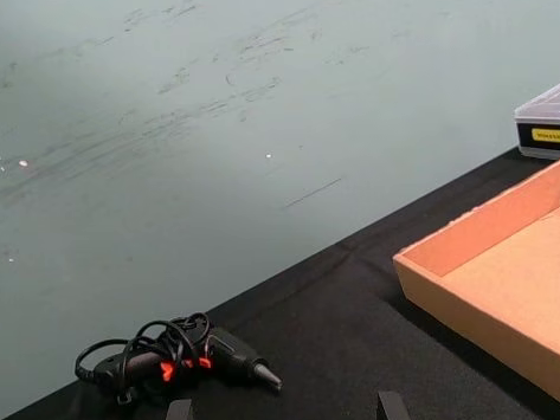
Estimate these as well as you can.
In this picture, how far from the camera is the surface at 248,257? Roughly is fine.
Answer:
76 cm
If you stretched a string from the surface at 248,257 straight to the surface at 422,117, how long would it be? Roughly is fine.
Answer:
37 cm
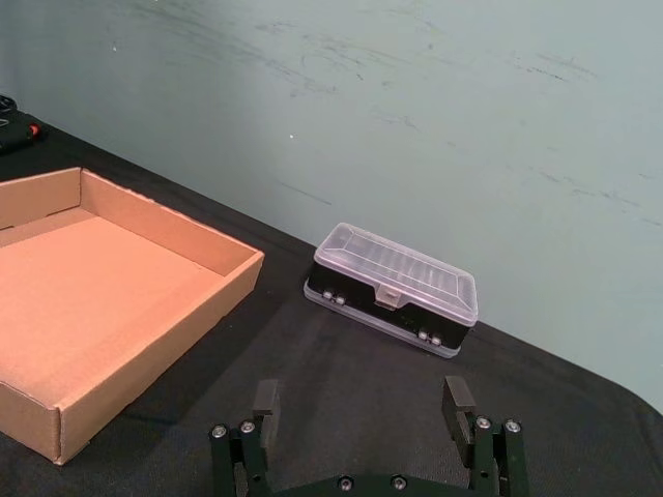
In this picture, how far from the camera is the surface at 47,158? Roughly is fine.
Answer:
46 cm
If you stretched a string from the surface at 473,431 straight to the surface at 47,158, how long would it be? Roughly is fine.
Answer:
52 cm
